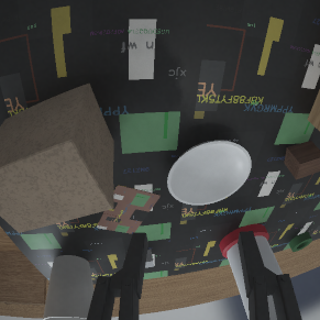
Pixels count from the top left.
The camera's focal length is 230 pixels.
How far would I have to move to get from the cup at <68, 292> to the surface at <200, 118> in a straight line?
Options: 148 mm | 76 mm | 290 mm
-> 290 mm
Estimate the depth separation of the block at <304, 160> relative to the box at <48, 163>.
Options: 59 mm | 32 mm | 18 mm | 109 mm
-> 109 mm
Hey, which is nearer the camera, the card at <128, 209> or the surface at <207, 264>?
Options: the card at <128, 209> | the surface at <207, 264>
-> the card at <128, 209>
